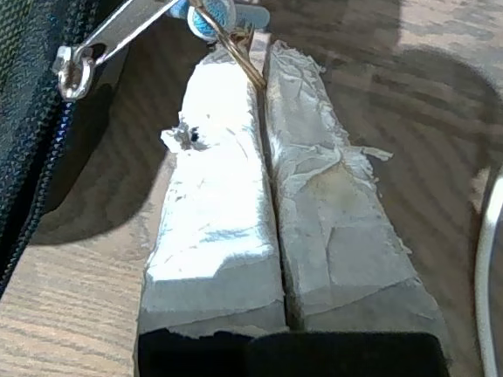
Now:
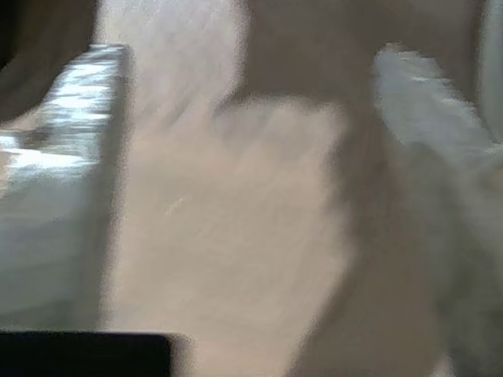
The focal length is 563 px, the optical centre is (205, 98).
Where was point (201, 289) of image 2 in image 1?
out of view
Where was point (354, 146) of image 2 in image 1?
hidden
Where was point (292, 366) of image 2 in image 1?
out of view
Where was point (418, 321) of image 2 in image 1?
out of view
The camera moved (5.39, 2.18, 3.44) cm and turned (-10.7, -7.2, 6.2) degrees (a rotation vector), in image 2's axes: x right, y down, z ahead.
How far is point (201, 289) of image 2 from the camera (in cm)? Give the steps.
In image 1: out of view, so can't triangulate
Depth by eye: about 33.7 cm
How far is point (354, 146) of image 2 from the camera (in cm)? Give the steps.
In image 1: hidden, so can't triangulate
Depth by eye: about 29.0 cm
